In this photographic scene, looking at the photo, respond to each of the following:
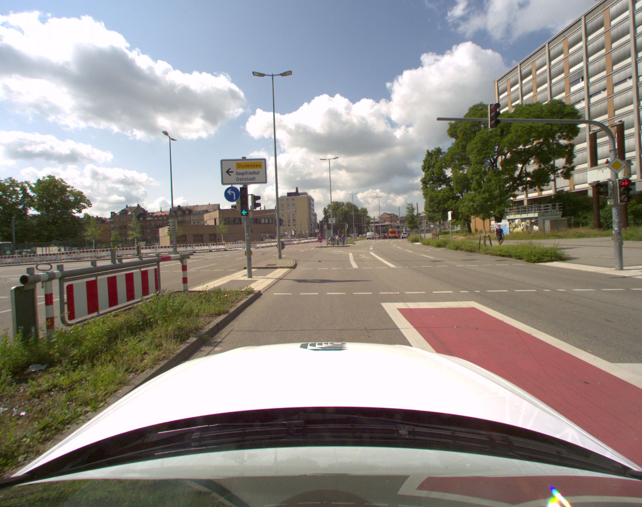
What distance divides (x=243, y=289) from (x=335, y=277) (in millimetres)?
3670

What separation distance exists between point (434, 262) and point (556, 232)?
20243mm

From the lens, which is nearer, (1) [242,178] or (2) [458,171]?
(1) [242,178]

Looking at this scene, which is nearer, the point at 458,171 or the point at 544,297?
the point at 544,297

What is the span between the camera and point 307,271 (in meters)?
12.6

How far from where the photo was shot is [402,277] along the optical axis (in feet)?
33.5

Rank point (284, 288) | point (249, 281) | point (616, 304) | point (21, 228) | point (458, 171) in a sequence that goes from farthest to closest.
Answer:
point (21, 228), point (458, 171), point (249, 281), point (284, 288), point (616, 304)

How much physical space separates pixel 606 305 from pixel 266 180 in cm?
995

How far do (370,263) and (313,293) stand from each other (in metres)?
8.20

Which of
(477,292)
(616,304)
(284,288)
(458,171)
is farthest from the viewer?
(458,171)

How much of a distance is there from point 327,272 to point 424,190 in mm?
42243

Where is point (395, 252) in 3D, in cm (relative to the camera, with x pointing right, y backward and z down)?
(606, -2303, -7)

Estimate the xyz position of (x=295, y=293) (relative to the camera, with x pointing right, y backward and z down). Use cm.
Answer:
(-69, -766, 106)

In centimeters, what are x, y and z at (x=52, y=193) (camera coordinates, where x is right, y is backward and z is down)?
(-6785, -6963, -1505)

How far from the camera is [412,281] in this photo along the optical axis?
30.1 ft

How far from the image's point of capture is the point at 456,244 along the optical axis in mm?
22979

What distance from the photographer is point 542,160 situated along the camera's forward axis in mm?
36293

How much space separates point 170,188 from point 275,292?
26270mm

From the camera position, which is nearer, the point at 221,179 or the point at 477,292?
the point at 477,292

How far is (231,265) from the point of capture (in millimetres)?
16005

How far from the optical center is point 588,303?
590 centimetres

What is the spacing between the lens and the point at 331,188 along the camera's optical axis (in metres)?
39.0

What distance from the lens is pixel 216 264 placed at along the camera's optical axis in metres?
17.2
